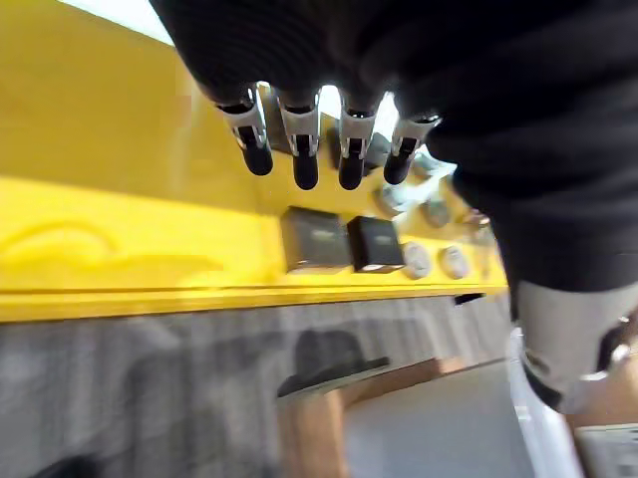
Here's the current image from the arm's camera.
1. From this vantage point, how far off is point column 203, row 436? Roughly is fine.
Looks like 20 inches.
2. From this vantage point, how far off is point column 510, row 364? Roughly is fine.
Looks like 11 inches.
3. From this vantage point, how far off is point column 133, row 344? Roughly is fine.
Looks like 20 inches.
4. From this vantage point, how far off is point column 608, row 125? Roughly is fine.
Looks like 3 inches.
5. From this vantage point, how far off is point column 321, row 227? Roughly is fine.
Looks like 21 inches.
